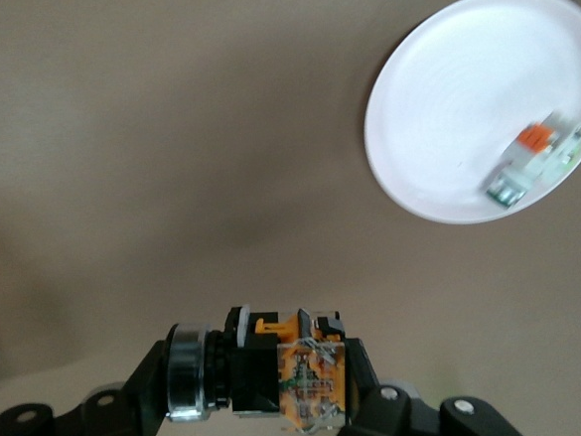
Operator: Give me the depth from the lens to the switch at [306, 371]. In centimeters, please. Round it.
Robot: 13
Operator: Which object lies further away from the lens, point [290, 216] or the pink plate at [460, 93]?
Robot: point [290, 216]
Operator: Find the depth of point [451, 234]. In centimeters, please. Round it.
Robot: 38
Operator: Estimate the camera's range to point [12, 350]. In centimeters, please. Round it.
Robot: 49
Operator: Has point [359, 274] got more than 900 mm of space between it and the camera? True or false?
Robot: False
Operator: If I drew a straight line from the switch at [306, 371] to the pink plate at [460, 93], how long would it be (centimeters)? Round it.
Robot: 27
